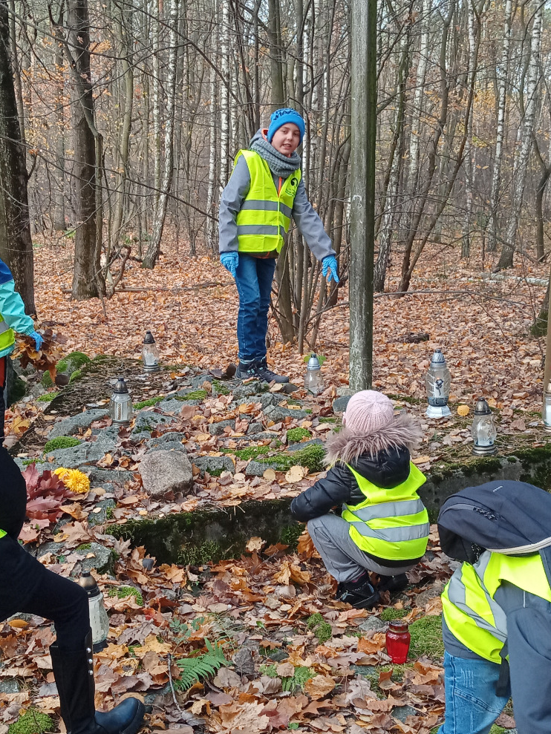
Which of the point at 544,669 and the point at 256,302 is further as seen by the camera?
the point at 256,302

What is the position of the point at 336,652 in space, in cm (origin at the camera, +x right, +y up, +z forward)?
(33, -156, 445)

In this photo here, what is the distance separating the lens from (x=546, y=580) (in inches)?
94.8

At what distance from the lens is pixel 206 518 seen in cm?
542

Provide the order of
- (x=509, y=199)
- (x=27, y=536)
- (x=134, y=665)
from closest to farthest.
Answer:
(x=134, y=665) → (x=27, y=536) → (x=509, y=199)

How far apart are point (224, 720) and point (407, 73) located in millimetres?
13198

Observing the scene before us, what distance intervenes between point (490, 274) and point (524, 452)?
12.6m

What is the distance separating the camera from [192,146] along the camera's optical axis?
2648 centimetres

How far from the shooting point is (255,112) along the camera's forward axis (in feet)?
30.1

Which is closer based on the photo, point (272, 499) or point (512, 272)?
point (272, 499)

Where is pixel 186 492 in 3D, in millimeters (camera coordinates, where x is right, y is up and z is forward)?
(-628, -883, 5766)

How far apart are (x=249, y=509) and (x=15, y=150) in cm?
621

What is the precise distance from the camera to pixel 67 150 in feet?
92.5

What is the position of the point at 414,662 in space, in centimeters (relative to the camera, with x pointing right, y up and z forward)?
(75, -159, 439)

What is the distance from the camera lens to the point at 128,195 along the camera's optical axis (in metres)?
11.3

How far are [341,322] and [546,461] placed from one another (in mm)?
6656

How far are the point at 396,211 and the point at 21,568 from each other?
14252mm

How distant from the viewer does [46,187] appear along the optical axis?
3002 centimetres

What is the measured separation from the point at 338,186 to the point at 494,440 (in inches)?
259

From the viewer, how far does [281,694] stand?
4046 mm

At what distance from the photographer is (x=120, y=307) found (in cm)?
1379

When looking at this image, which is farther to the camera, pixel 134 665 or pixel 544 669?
pixel 134 665

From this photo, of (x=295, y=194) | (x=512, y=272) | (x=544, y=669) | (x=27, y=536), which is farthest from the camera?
(x=512, y=272)
